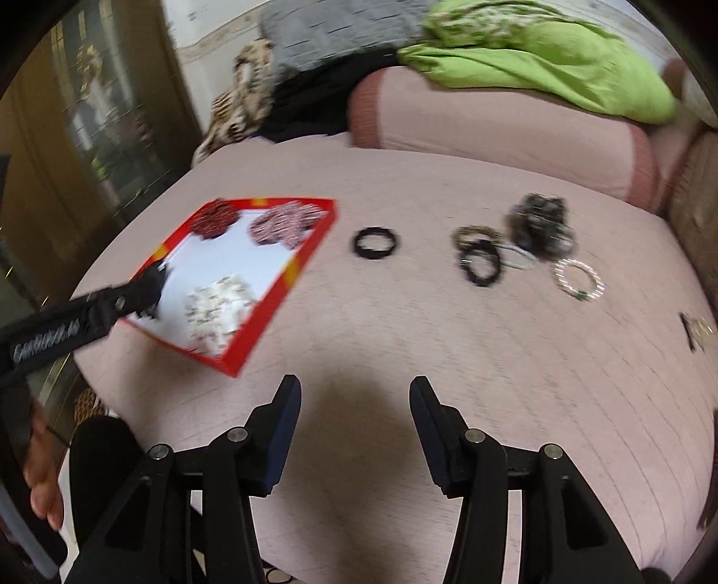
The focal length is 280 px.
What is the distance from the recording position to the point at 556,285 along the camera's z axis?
253 mm

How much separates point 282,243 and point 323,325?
0.146m

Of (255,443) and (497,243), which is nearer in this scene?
(255,443)

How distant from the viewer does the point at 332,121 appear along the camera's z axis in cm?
63.4

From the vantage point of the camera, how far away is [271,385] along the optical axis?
223 millimetres

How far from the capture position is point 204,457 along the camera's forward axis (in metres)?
0.063

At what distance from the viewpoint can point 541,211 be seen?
0.873 feet

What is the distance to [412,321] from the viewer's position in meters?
0.251

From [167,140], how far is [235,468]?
53.97 inches

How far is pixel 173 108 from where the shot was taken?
0.781 m

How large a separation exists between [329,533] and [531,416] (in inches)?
6.93

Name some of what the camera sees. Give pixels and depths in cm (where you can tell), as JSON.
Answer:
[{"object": "red-rimmed white tray", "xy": [265, 324], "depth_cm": 25.9}, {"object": "dark red scrunchie", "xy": [213, 218], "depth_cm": 37.5}, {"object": "pearl bracelet", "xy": [579, 279]}, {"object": "black hair tie", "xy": [375, 243]}, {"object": "cream scrunchie", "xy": [218, 310], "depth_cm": 23.7}, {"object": "checked scrunchie", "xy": [285, 223], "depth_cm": 33.2}]

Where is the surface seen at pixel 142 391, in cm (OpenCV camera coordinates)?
(-23.9, 9.2, 23.3)

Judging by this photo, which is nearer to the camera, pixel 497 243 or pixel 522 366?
pixel 522 366

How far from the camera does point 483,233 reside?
319mm

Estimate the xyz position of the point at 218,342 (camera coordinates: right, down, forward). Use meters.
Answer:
(-0.121, 0.029, 0.224)

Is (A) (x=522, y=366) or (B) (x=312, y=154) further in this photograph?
(B) (x=312, y=154)

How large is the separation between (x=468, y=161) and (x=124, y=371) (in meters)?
0.684
